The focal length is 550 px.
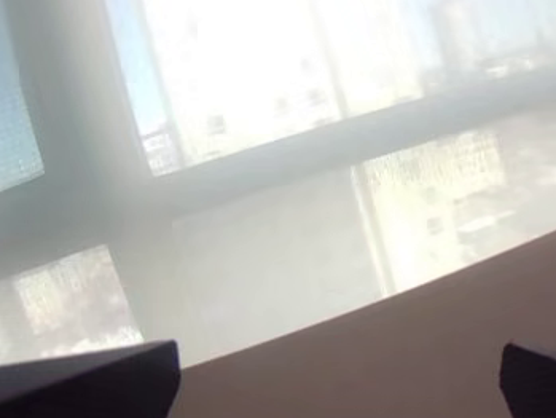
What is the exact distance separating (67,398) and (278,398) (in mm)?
405

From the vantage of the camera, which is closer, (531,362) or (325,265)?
(531,362)

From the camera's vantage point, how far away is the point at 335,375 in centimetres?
45.7

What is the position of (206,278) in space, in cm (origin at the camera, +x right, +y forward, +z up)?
(-9.2, 69.6, -8.8)

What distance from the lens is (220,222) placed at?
693 mm

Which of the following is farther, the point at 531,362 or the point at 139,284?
the point at 139,284

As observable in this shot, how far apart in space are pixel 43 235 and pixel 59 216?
3.3cm

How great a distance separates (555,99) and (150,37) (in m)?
0.58

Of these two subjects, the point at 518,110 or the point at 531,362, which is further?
the point at 518,110

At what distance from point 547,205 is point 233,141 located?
46.4 centimetres

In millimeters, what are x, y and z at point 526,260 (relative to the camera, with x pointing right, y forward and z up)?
(270, 556, -57)

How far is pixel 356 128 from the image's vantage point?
2.324 feet

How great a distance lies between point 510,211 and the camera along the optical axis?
0.74 m

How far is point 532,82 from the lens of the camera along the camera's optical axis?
734 mm

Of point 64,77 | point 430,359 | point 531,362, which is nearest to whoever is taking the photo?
point 531,362

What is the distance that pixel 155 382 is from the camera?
9.8 cm

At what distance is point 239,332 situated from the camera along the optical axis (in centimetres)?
70.8

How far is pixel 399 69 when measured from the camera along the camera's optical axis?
70.7cm

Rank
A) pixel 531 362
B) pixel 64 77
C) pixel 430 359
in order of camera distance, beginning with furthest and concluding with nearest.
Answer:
pixel 64 77, pixel 430 359, pixel 531 362

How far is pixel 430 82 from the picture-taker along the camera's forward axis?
0.71 m

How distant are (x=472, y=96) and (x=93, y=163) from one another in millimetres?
516

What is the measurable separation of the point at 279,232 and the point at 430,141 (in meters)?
0.24

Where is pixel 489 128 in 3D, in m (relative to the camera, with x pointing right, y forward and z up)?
(0.296, 0.728, 0.115)
